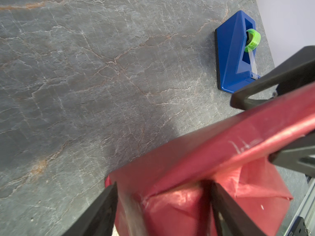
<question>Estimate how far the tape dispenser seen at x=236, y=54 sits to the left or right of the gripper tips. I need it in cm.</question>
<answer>right 16.3</answer>
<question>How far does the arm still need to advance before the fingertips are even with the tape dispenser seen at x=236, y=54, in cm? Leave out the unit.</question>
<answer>25.0</answer>
